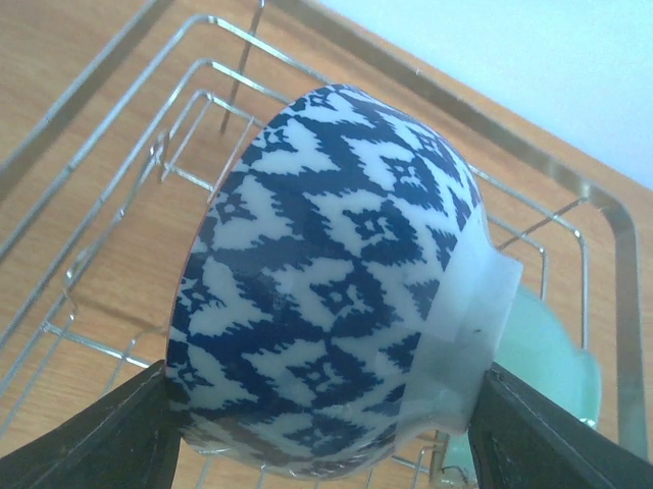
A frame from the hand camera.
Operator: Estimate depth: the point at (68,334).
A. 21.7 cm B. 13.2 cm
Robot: A.
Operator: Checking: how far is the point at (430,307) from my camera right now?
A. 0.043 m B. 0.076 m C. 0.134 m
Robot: B.
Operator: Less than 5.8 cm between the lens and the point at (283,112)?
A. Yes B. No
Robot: B.
